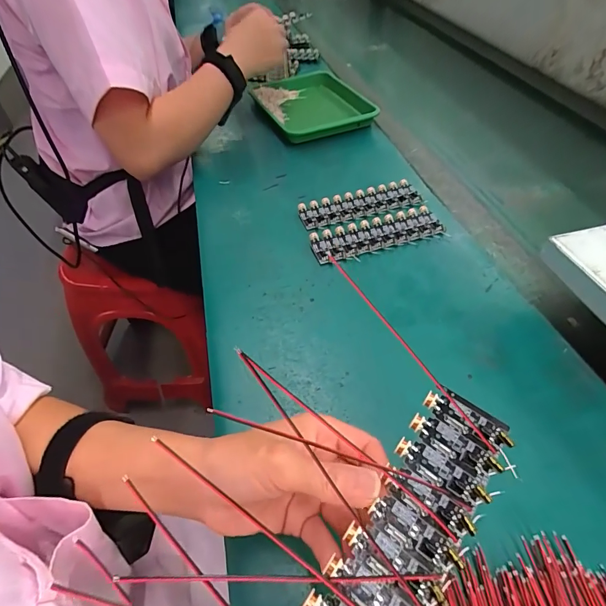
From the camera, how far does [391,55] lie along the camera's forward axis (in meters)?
0.971

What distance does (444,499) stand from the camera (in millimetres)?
176

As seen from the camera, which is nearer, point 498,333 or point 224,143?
point 498,333

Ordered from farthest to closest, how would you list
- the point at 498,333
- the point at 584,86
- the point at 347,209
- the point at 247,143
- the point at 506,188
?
the point at 584,86 → the point at 247,143 → the point at 506,188 → the point at 347,209 → the point at 498,333

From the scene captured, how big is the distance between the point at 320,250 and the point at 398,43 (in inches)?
38.21

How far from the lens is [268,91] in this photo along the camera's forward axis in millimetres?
698

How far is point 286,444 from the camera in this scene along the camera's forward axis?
191 mm

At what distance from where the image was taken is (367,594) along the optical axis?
0.511 feet

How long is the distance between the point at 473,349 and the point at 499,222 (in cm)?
21.5

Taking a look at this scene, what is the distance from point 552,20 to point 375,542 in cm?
109.7

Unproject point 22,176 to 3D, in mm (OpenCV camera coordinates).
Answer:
(-490, -222, 647)

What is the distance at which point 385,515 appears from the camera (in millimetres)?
172

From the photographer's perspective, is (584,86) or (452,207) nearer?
(452,207)

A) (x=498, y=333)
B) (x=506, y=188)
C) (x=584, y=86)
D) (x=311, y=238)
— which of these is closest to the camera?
(x=498, y=333)

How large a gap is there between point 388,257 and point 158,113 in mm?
346

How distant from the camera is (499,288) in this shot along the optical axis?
0.372m

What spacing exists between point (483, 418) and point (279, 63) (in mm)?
688

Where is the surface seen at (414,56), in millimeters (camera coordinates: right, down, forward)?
(310, -688, 1031)

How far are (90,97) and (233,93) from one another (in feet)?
0.649

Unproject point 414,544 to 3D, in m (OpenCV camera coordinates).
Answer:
(0.050, 0.108, 0.166)

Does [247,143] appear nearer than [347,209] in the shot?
No

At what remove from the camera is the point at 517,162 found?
0.540 m

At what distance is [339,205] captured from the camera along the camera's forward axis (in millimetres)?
470
